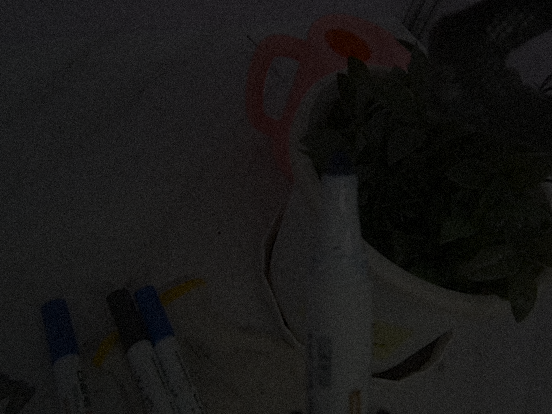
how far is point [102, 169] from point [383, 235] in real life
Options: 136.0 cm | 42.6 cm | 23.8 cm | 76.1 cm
23.8 cm
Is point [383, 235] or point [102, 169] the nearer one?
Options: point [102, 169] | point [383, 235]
point [383, 235]
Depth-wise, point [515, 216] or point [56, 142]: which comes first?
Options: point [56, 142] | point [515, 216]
point [515, 216]
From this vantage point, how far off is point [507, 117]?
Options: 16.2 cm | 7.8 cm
7.8 cm
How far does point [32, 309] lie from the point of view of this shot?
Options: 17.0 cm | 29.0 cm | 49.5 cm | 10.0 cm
29.0 cm
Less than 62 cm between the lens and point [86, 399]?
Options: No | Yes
Yes
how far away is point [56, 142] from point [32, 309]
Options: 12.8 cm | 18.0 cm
12.8 cm
